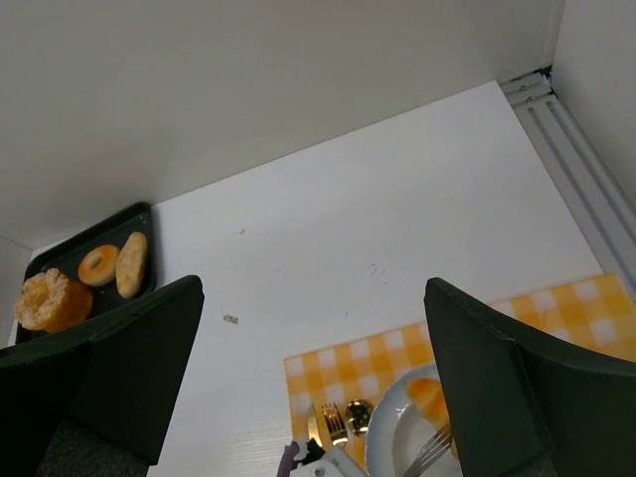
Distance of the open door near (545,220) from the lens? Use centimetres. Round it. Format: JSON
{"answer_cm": null}
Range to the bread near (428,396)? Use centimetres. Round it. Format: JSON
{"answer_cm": 47}
